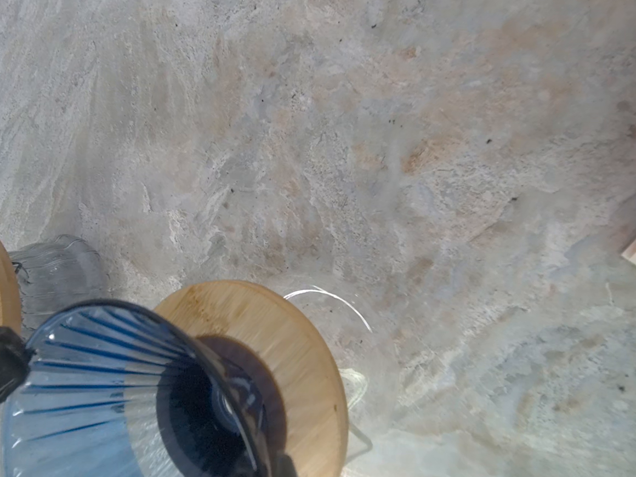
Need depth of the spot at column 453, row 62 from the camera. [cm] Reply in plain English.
Looking through the camera, the spot at column 453, row 62 is about 23.9 cm away.
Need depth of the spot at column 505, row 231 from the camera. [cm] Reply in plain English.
From the lens, the spot at column 505, row 231 is about 22.7 cm away.
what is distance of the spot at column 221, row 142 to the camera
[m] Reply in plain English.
Seen from the camera, the spot at column 221, row 142 lies at a depth of 0.283 m.
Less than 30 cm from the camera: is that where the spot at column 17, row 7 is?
no
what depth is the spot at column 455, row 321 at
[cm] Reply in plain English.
Along the camera's viewing axis, the spot at column 455, row 321 is 23.1 cm out.
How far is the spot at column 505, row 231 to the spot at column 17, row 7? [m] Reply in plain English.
The spot at column 505, row 231 and the spot at column 17, row 7 sit about 0.497 m from each other.
